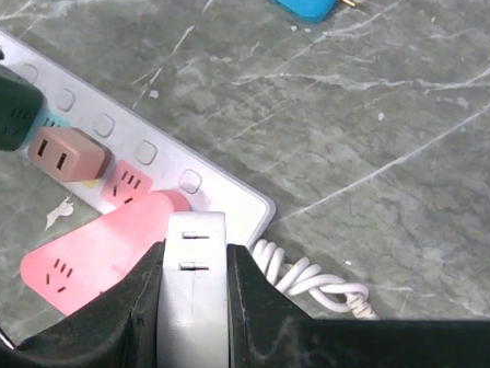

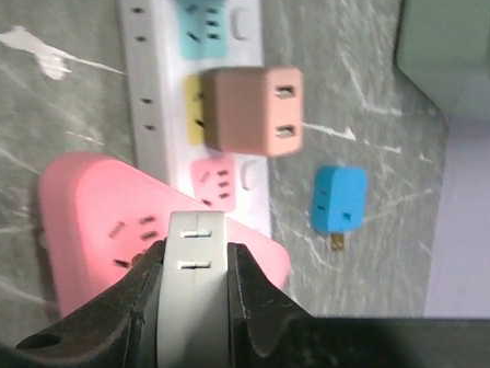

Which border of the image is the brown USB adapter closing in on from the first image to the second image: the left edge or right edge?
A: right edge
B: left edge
A
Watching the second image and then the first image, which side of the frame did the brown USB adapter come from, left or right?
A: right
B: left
A
